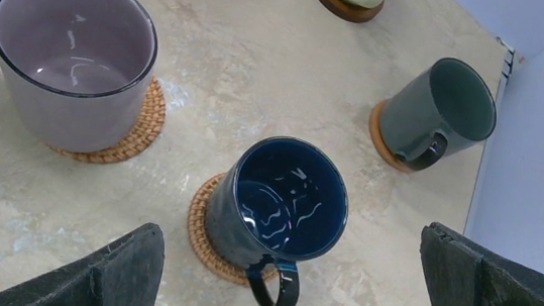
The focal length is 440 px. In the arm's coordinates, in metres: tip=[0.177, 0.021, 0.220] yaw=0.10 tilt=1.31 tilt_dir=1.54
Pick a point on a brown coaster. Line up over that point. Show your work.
Brown coaster: pixel (230, 273)
Going straight down, the gripper lands at: (170, 302)
Error right in the picture: about 0.046 m
Error up in the picture: about 0.025 m
Picture right, in the arm's axes = (cos(yaw), sin(yaw)) = (cos(0.10), sin(0.10)) = (0.995, 0.100)
Picture up, in the arm's axes = (-sin(yaw), cos(yaw)) = (-0.100, 0.995)
Move = error right * picture right + error up * picture up = 0.046 * (0.995, 0.100) + 0.025 * (-0.100, 0.995) = (0.043, 0.029) m
New position = tip + move = (0.177, 0.021) + (0.043, 0.029) = (0.220, 0.050) m
Distance to move = sqrt(0.043^2 + 0.029^2) = 0.052 m
Already lined up (within 0.02 m)? 0.052 >= 0.02, so no
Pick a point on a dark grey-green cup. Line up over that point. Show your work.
Dark grey-green cup: pixel (438, 116)
Going straight down, the gripper lands at: (170, 302)
Error right in the picture: about 0.209 m
Error up in the picture: about 0.167 m
Picture right, in the arm's axes = (cos(yaw), sin(yaw)) = (cos(0.10), sin(0.10)) = (0.995, 0.100)
Picture up, in the arm's axes = (-sin(yaw), cos(yaw)) = (-0.100, 0.995)
Move = error right * picture right + error up * picture up = 0.209 * (0.995, 0.100) + 0.167 * (-0.100, 0.995) = (0.191, 0.187) m
New position = tip + move = (0.177, 0.021) + (0.191, 0.187) = (0.368, 0.208) m
Distance to move = sqrt(0.191^2 + 0.187^2) = 0.267 m
Already lined up (within 0.02 m)? 0.267 >= 0.02, so no
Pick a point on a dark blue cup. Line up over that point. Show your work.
Dark blue cup: pixel (278, 204)
Going straight down, the gripper lands at: (170, 302)
Error right in the picture: about 0.080 m
Error up in the picture: about 0.084 m
Picture right, in the arm's axes = (cos(yaw), sin(yaw)) = (cos(0.10), sin(0.10)) = (0.995, 0.100)
Picture up, in the arm's axes = (-sin(yaw), cos(yaw)) = (-0.100, 0.995)
Move = error right * picture right + error up * picture up = 0.080 * (0.995, 0.100) + 0.084 * (-0.100, 0.995) = (0.071, 0.092) m
New position = tip + move = (0.177, 0.021) + (0.071, 0.092) = (0.248, 0.113) m
Distance to move = sqrt(0.071^2 + 0.092^2) = 0.116 m
Already lined up (within 0.02 m)? 0.116 >= 0.02, so no
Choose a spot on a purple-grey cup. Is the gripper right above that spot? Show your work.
Purple-grey cup: pixel (73, 28)
Going straight down, the gripper lands at: (170, 302)
Error right in the picture: about -0.096 m
Error up in the picture: about 0.167 m
Picture right, in the arm's axes = (cos(yaw), sin(yaw)) = (cos(0.10), sin(0.10)) = (0.995, 0.100)
Picture up, in the arm's axes = (-sin(yaw), cos(yaw)) = (-0.100, 0.995)
Move = error right * picture right + error up * picture up = -0.096 * (0.995, 0.100) + 0.167 * (-0.100, 0.995) = (-0.112, 0.157) m
New position = tip + move = (0.177, 0.021) + (-0.112, 0.157) = (0.065, 0.178) m
Distance to move = sqrt((-0.112)^2 + 0.157^2) = 0.193 m
Lined up (within 0.02 m)? 0.193 >= 0.02, so no
